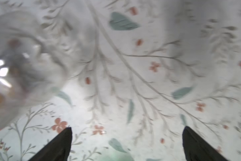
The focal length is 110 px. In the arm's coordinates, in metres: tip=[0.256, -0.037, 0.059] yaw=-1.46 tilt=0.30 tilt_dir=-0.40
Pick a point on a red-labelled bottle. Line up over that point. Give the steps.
Red-labelled bottle: at (6, 66)
Going straight down, the gripper lands at: (120, 104)
Offset right in the image ≈ -0.115 m
Offset up in the image ≈ 0.048 m
Image right, in the arm's axes = (cos(yaw), sin(yaw)) = (cos(-1.46), sin(-1.46)) = (0.111, -0.994)
Image up, in the arm's axes = (-sin(yaw), cos(yaw)) = (0.994, 0.111)
Move = offset right × image right + offset up × image up = -0.115 × (0.111, -0.994) + 0.048 × (0.994, 0.111) = (0.035, 0.120) m
New position = tip + move = (0.256, -0.037) + (0.035, 0.120) = (0.291, 0.083) m
Length of the move = √(0.035² + 0.120²) = 0.125 m
Lined up already (within 0.02 m)? 0.125 ≥ 0.02, so no
